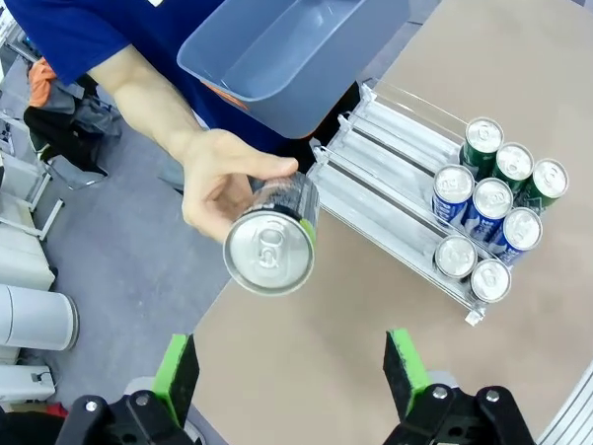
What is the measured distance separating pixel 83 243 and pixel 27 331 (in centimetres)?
73.8

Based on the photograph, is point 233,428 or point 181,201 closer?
point 233,428

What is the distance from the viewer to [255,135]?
672 millimetres

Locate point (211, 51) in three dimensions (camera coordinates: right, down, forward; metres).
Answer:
(-0.113, -0.229, 0.430)

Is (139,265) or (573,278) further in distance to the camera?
(139,265)

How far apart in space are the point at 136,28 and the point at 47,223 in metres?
2.534

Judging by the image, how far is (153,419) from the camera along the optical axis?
3.22 inches

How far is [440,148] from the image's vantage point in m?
0.559

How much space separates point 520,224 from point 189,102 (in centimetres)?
53.1

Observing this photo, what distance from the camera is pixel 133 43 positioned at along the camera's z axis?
425 mm

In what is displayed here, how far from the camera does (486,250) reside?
0.468 meters

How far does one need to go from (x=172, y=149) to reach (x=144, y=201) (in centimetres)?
182.2

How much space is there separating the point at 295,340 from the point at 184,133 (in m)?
0.393

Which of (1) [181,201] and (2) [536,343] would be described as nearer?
(2) [536,343]

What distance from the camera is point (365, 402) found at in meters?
0.509

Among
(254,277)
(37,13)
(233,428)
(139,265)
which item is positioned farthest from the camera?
(139,265)

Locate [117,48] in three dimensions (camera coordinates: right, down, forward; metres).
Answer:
(-0.243, -0.239, 0.402)

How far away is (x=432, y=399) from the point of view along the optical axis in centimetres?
9.4

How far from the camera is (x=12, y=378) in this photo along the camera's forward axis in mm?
1624

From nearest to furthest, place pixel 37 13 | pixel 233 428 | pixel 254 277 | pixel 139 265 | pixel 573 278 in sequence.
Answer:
pixel 254 277 → pixel 37 13 → pixel 573 278 → pixel 233 428 → pixel 139 265

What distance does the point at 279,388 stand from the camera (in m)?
0.562

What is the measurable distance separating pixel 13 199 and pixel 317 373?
2.933 m

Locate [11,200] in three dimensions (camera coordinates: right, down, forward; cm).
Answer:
(-229.8, -18.5, 220.1)
